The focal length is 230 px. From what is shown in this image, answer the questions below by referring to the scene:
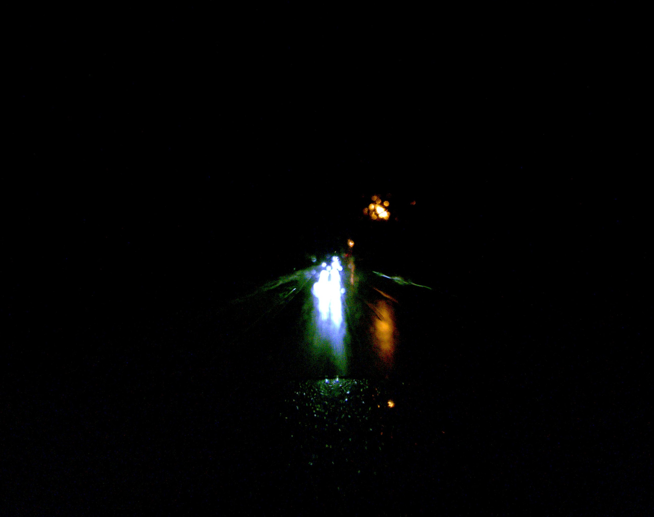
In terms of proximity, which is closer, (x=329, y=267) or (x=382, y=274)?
(x=382, y=274)

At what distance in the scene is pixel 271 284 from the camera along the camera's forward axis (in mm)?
15700

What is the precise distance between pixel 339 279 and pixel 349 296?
8.43m

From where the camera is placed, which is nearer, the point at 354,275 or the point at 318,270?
the point at 354,275

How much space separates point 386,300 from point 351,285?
199 inches

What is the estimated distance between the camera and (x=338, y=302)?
913cm

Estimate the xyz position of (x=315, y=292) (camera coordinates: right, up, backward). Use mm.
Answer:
(-638, -1614, -11615)

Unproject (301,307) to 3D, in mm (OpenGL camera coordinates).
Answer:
(-975, -1663, -8276)

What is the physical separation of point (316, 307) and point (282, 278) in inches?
510

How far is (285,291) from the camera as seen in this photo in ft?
39.7

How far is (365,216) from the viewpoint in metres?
40.1

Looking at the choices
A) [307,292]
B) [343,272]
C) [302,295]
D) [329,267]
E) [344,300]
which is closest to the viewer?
[344,300]

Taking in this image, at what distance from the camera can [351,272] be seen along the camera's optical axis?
86.6 feet

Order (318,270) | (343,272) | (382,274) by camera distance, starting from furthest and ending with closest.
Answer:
(318,270)
(343,272)
(382,274)

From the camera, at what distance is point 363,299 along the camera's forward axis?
9539mm

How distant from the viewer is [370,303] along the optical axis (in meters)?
8.62

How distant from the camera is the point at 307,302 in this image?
9.24 m

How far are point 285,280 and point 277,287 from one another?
417 cm

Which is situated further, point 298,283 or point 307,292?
point 298,283

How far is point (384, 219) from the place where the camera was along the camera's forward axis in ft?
99.8

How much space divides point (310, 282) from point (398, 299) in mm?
9124

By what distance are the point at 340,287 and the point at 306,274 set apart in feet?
36.6

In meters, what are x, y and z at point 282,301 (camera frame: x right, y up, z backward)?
(-1.79, -1.59, -8.97)
